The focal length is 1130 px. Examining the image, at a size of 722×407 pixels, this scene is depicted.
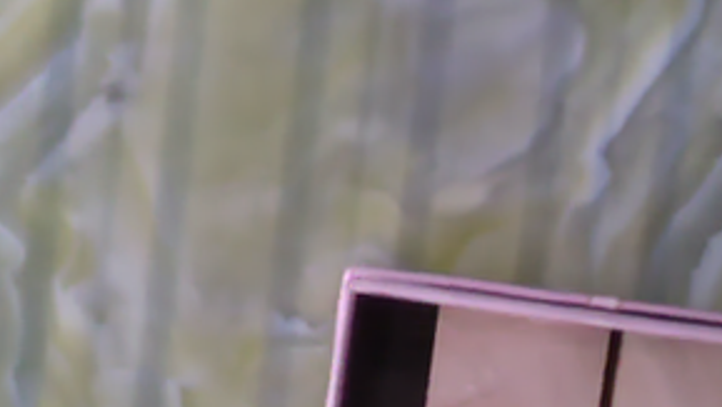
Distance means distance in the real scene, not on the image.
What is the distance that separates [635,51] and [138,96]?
162 millimetres

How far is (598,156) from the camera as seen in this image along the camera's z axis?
0.363 meters

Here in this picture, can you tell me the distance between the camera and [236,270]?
372 mm

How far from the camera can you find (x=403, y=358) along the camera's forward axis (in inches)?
12.54

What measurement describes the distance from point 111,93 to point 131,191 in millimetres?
32

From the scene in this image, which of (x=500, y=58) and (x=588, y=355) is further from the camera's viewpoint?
(x=500, y=58)

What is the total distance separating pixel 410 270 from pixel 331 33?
0.081 meters

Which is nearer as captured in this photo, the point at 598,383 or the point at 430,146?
the point at 598,383

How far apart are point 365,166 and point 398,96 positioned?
0.99 inches

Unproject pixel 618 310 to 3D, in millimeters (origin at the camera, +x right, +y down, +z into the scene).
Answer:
(79, 33, 338)

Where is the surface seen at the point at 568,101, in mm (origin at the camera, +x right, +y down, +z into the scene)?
(67, -33, 364)

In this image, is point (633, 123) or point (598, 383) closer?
point (598, 383)

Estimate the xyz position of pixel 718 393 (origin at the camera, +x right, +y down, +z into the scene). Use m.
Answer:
(0.098, 0.052, 0.302)

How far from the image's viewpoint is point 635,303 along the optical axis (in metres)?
0.342

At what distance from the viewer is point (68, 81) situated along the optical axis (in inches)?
14.87

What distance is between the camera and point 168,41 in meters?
0.375

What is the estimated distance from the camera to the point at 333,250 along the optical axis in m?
0.370

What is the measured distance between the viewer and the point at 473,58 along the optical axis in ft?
1.202

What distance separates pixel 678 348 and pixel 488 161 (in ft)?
0.308

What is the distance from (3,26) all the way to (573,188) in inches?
7.53

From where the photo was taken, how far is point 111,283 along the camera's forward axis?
376 mm
